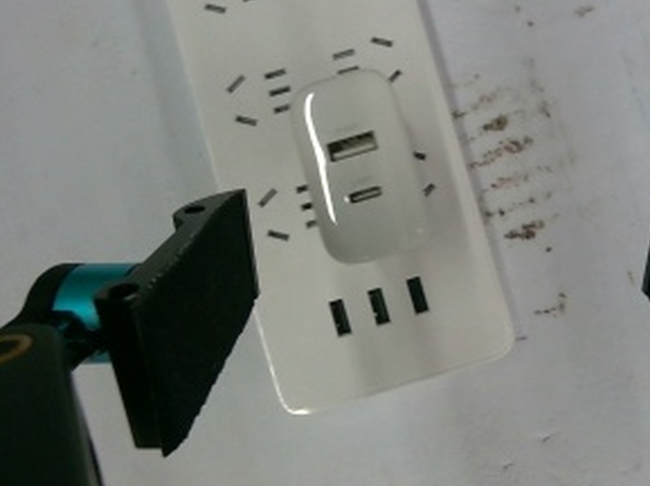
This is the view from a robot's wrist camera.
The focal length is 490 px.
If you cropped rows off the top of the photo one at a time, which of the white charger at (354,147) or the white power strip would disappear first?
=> The white power strip
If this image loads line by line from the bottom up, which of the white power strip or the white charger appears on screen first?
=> The white charger
